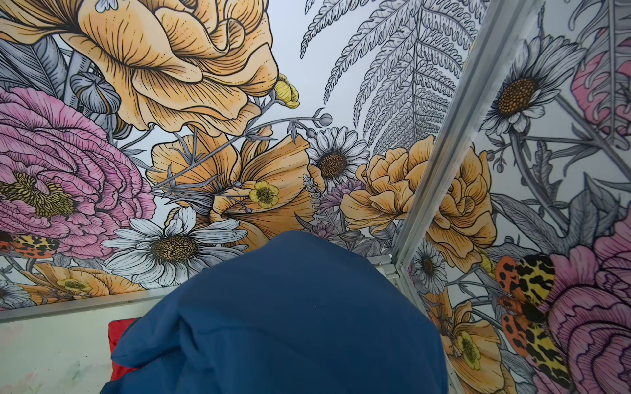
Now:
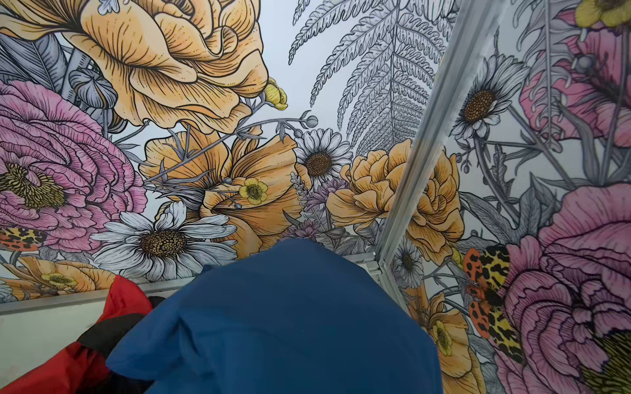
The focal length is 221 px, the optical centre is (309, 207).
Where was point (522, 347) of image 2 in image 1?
[569, 371]
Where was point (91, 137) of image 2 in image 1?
[97, 143]
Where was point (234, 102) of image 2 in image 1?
[242, 101]
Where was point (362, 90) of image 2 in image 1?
[381, 83]
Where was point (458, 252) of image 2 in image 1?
[489, 260]
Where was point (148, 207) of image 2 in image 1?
[157, 214]
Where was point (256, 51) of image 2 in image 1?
[265, 45]
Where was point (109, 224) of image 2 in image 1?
[119, 230]
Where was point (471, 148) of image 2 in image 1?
[507, 144]
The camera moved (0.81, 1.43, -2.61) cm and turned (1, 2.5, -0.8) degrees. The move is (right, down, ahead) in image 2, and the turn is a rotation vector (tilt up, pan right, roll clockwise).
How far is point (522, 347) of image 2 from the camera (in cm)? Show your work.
Same point in image 1: (569, 371)
Lens distortion: small, but non-square pixels can throw off triangulation
Depth by eye ~ 30.4 cm
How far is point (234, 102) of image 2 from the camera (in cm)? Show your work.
Same point in image 1: (242, 101)
Lens distortion: small, but non-square pixels can throw off triangulation
Depth by eye ~ 34.7 cm
